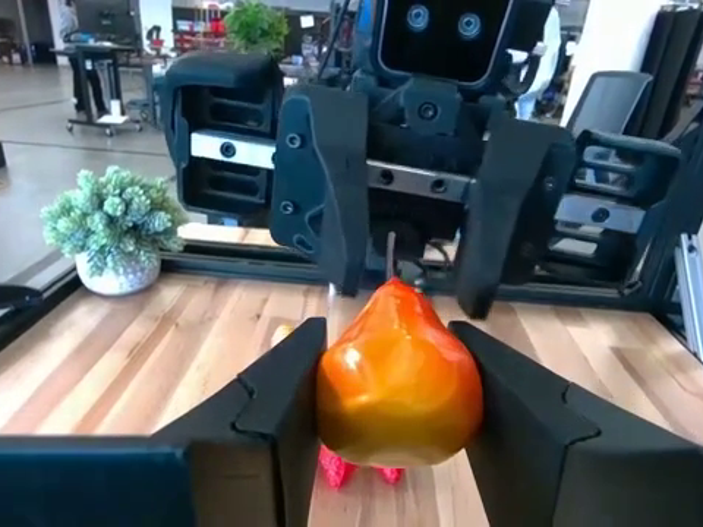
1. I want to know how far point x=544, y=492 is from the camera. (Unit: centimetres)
about 6.5cm
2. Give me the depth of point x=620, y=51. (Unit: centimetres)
about 380.6cm
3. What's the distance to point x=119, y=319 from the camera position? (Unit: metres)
about 0.529m
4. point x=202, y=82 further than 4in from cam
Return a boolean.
true
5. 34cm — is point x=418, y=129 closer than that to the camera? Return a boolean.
true
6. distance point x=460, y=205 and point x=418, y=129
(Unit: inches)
about 1.3in
